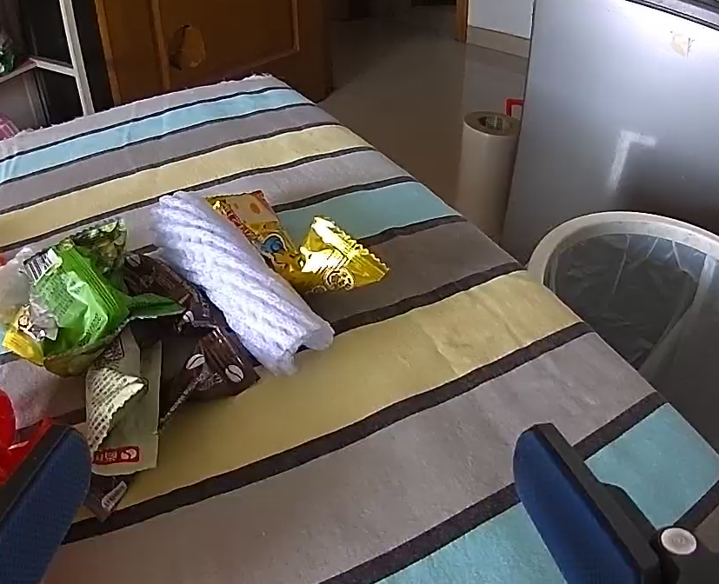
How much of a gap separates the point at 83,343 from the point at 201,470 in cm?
7.3

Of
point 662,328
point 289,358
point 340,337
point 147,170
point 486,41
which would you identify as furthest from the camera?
point 486,41

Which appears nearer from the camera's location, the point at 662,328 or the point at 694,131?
the point at 662,328

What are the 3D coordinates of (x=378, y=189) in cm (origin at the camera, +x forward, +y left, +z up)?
(33.0, -1.2, 6.3)

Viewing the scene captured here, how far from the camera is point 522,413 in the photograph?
0.204 metres

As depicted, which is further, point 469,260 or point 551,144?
point 551,144

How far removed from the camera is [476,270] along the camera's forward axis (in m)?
0.271

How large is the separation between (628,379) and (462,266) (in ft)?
0.338

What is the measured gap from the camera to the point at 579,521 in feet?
0.275

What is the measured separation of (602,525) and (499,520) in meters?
0.099

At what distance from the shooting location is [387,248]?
0.284 m

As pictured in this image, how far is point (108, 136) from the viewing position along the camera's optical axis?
1.325 feet

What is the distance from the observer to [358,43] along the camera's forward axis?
2.420 meters

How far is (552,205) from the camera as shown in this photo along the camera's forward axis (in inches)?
33.98

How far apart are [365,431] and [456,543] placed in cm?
5.6

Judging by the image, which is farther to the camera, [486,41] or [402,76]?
[486,41]

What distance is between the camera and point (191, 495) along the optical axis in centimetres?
17.3

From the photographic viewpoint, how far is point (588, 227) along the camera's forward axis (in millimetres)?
383

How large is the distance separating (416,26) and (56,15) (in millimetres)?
2171

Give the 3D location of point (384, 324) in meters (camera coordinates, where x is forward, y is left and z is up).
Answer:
(0.241, -0.011, -0.015)

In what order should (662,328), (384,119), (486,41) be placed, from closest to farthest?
(662,328) → (384,119) → (486,41)

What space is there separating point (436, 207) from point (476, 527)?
0.200 m

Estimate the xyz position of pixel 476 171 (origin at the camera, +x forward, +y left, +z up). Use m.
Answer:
(1.085, -0.249, 0.249)
